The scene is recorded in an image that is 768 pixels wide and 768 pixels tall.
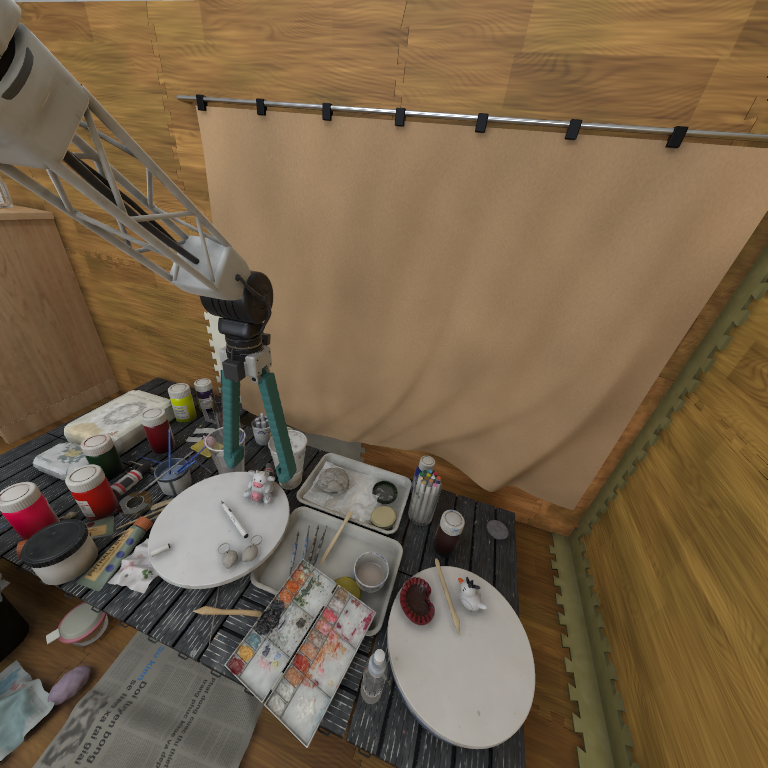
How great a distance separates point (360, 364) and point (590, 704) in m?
0.939

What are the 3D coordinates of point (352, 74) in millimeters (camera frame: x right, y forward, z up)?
(-64, 647, 632)

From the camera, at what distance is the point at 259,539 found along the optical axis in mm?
707

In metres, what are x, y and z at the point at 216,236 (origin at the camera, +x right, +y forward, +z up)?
(-0.228, 0.431, 0.201)

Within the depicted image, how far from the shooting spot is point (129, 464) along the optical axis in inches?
35.97

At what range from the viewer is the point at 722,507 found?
1.756 ft

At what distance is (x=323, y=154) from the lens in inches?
27.53

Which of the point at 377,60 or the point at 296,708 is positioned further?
the point at 377,60

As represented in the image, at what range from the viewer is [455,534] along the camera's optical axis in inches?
28.68

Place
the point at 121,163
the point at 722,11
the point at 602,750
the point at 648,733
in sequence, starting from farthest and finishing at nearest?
the point at 121,163, the point at 602,750, the point at 648,733, the point at 722,11

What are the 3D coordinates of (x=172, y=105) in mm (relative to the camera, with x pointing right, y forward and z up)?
(-525, 786, 691)

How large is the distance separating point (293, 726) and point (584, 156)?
3.564 feet

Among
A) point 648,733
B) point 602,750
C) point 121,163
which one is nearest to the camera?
point 648,733

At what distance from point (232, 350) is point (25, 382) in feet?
3.707

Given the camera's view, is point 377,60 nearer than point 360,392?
Yes

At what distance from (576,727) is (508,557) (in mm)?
316

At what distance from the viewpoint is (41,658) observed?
2.152ft

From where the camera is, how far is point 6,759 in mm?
544

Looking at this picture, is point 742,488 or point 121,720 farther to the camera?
point 121,720

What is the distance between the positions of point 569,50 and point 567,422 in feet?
2.380

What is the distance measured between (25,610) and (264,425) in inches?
25.46

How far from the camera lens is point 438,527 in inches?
30.16

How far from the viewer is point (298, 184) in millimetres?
741
